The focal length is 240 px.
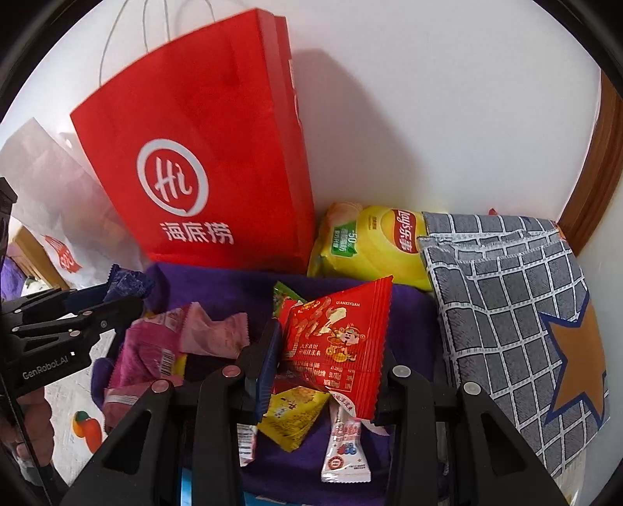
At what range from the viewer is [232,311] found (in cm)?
25.6

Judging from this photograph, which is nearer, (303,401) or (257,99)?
(257,99)

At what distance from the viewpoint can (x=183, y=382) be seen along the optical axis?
0.547ft

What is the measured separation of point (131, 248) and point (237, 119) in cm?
27.1

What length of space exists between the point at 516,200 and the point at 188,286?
1.597ft

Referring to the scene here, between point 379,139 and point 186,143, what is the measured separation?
20.3 cm

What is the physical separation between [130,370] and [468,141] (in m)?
0.443

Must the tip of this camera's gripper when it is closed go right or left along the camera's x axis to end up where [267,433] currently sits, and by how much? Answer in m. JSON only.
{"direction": "left", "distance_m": 0.036}

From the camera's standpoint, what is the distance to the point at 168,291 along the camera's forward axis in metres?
0.276

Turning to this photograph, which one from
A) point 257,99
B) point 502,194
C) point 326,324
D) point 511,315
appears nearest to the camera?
point 326,324

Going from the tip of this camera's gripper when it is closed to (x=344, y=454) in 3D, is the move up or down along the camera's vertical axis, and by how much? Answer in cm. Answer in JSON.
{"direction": "down", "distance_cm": 11.3}

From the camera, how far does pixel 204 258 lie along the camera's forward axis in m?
0.256

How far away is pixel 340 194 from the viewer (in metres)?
0.303

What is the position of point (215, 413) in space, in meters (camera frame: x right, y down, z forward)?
(-0.030, 0.043, 0.056)

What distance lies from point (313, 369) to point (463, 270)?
0.217 metres

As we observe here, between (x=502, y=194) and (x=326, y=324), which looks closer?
(x=326, y=324)

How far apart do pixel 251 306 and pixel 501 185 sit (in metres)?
0.373

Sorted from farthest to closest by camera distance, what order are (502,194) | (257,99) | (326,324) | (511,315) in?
(502,194) > (511,315) > (257,99) > (326,324)

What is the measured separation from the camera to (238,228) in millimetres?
212

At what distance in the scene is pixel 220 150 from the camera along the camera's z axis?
151 mm

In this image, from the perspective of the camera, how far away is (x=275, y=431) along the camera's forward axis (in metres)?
0.144

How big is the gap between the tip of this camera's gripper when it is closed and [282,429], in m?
0.090

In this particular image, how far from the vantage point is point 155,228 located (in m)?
0.230

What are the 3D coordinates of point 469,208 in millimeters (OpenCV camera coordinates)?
(225, -83, 293)

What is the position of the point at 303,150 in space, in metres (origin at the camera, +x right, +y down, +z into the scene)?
(-0.013, -0.119, 0.228)

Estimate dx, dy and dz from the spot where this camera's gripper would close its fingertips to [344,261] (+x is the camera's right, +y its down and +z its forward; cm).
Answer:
(2.9, -4.1, 12.3)

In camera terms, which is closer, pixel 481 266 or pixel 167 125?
pixel 167 125
